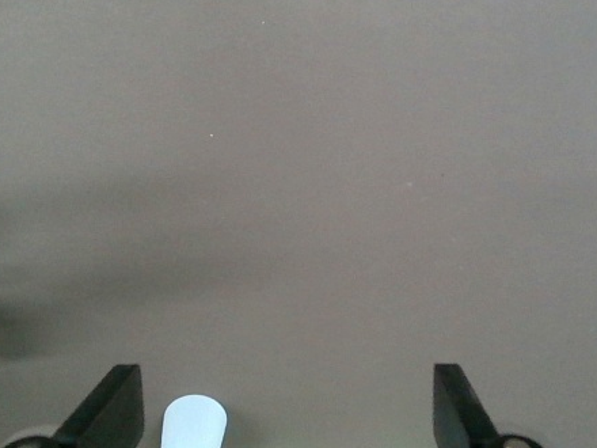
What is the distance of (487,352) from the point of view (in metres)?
0.655

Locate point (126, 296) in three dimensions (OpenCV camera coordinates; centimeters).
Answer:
(-19.0, 8.0, 59.0)

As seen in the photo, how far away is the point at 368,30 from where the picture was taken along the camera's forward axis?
50.6 cm

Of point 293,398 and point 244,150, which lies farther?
point 293,398

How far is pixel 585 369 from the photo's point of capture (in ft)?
2.223

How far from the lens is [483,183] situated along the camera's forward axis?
573mm

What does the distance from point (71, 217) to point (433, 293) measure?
1.349 feet

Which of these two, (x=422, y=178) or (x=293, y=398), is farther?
(x=293, y=398)

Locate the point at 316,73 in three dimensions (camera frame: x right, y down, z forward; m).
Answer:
(0.018, -0.150, 0.517)

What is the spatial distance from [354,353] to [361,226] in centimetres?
16.5

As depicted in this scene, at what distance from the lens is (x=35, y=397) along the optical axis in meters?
0.627

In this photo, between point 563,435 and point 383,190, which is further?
point 563,435

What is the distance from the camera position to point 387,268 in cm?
60.2

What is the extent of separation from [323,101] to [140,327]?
12.85 inches

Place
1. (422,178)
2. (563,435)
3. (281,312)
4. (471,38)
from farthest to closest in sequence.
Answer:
(563,435) → (281,312) → (422,178) → (471,38)

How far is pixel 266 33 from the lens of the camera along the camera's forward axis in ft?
1.640

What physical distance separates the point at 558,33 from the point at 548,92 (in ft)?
0.199

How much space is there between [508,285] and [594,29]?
298 mm

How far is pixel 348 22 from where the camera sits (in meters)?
0.502

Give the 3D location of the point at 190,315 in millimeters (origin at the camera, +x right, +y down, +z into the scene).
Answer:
(-122, 103, 605)

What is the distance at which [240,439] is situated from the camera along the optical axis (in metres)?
0.673

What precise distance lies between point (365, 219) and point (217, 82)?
21.4 centimetres

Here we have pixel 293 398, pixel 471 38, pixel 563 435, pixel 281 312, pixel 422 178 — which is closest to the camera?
pixel 471 38
